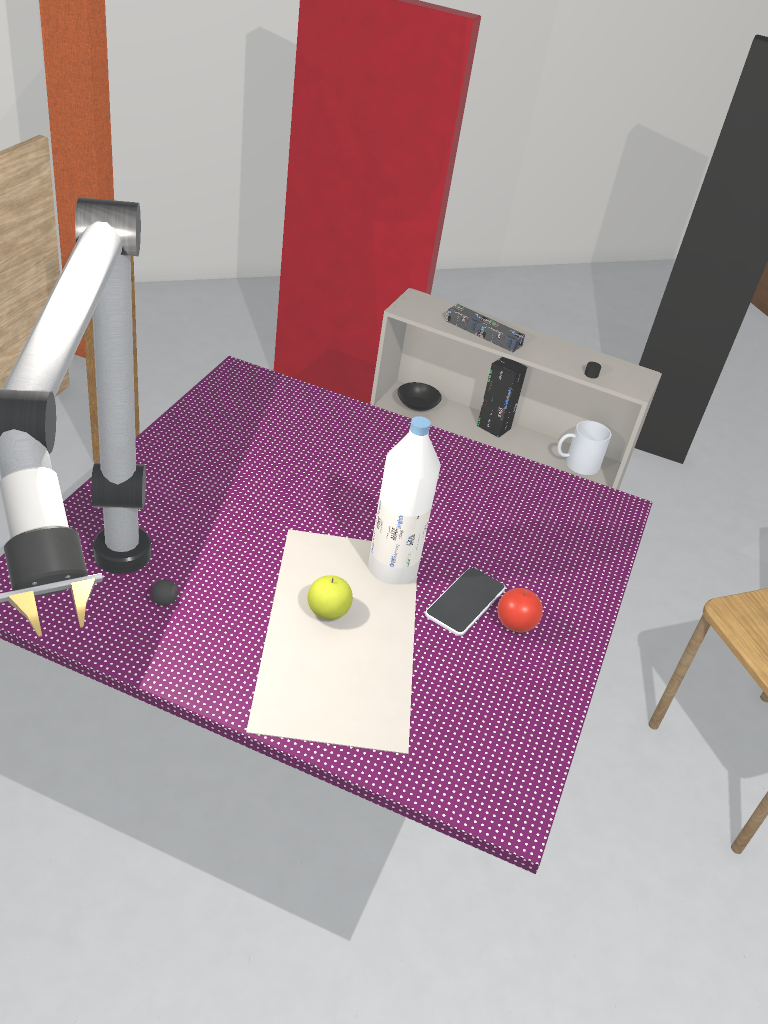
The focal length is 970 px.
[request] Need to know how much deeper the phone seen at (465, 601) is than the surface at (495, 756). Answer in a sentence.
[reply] It's 0.23m farther away.
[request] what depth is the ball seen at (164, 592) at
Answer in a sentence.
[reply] The depth is 1.53m.
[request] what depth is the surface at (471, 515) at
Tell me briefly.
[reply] Roughly 1.84m.
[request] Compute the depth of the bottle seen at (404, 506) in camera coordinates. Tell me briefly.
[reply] Approximately 1.55m.
